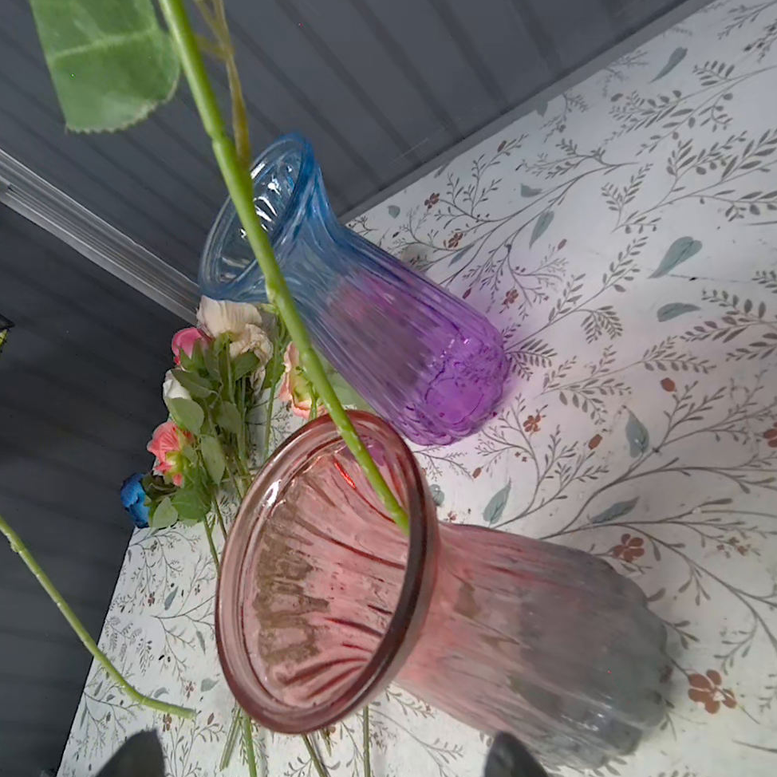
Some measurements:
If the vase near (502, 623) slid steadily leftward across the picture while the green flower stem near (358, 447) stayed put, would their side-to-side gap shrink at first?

yes

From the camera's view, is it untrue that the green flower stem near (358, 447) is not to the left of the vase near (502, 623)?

yes

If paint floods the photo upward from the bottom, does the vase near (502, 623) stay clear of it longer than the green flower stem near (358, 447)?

no

